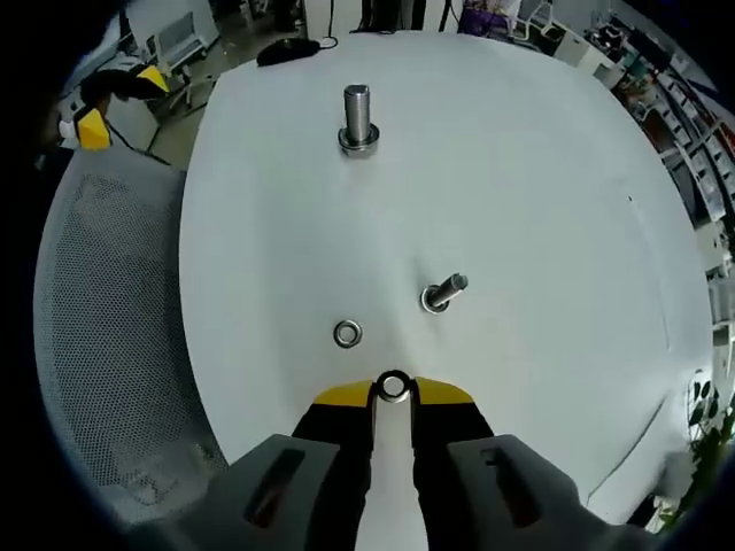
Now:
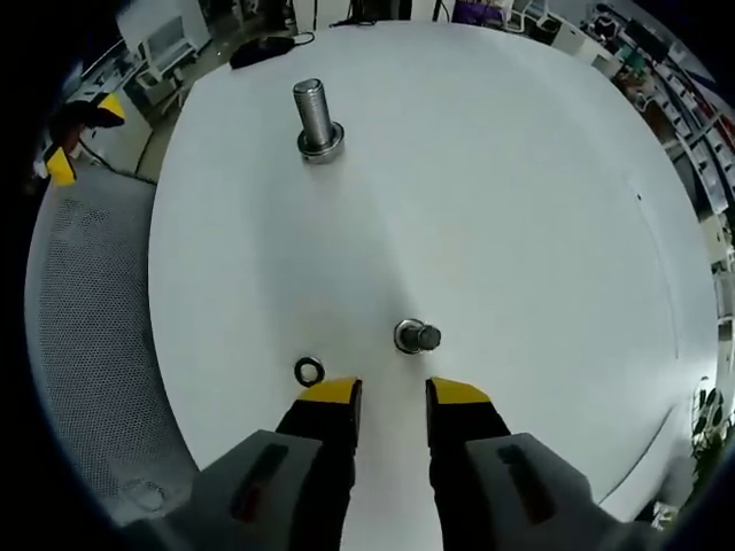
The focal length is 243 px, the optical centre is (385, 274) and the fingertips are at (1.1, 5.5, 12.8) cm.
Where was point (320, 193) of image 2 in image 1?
[356, 183]
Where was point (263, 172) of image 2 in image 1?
[302, 161]
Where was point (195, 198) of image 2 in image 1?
[231, 181]
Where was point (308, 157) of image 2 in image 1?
[347, 151]
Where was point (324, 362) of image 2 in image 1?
[360, 324]
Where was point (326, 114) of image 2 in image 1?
[367, 115]
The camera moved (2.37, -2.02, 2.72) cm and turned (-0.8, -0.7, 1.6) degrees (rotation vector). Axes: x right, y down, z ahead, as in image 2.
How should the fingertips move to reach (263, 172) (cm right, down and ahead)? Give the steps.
Same point in image 1: (302, 161)
Lens distortion: too large to triangulate
Estimated depth ~ 16.8 cm
Right of the camera ~ -9.9 cm
Down from the camera ~ -8.3 cm
Offset = (right, down, depth) - fingertips = (-9.9, -8.3, 16.8) - (1.1, 5.5, 12.8) = (-11.0, -13.8, 4.0) cm
Between the fingers? no
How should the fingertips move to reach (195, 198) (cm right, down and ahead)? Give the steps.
Same point in image 1: (231, 181)
Lens distortion: too large to triangulate
Estimated depth ~ 16.3 cm
Right of the camera ~ -17.3 cm
Down from the camera ~ -7.0 cm
Offset = (right, down, depth) - fingertips = (-17.3, -7.0, 16.3) - (1.1, 5.5, 12.8) = (-18.4, -12.5, 3.5) cm
Between the fingers? no
